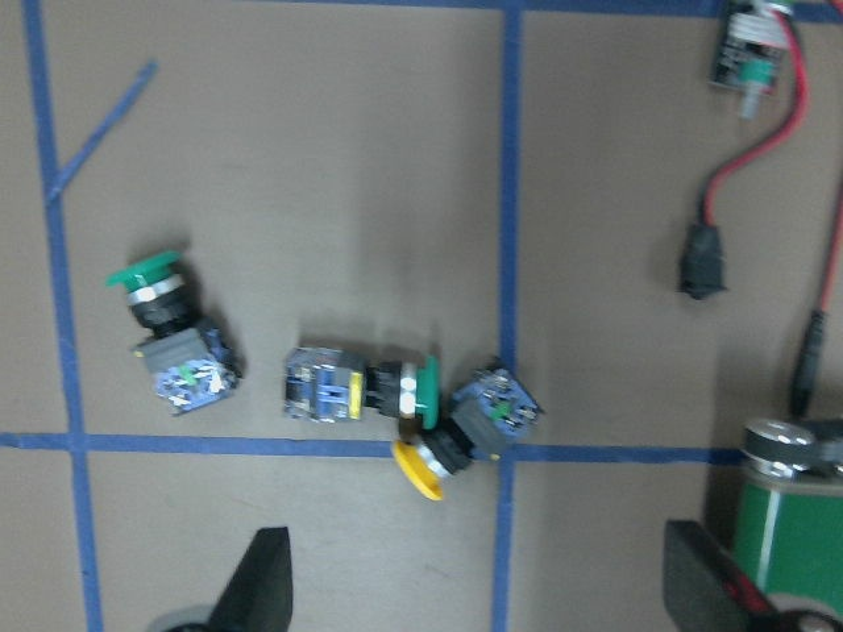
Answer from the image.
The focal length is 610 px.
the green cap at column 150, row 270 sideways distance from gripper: left: 147 mm
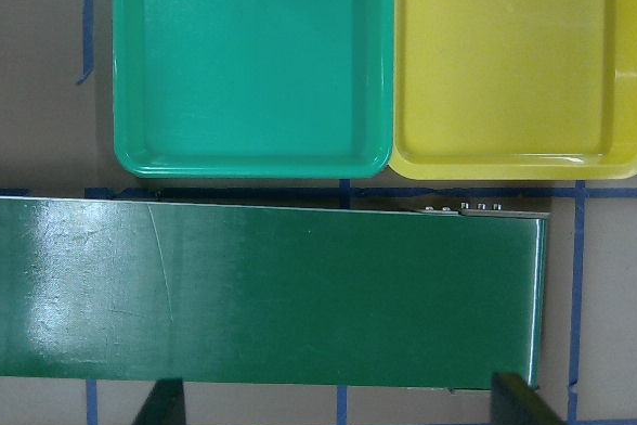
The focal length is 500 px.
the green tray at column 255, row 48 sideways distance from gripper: left: 52 mm
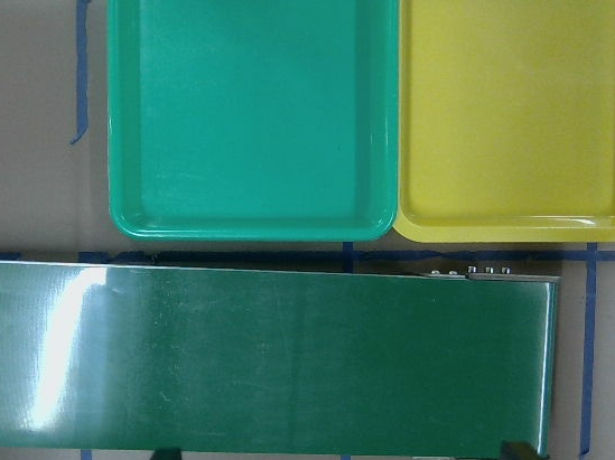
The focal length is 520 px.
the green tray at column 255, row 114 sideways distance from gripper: left: 52 mm
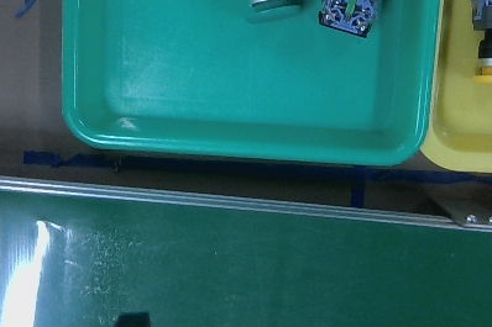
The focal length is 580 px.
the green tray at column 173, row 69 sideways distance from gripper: left: 89 mm
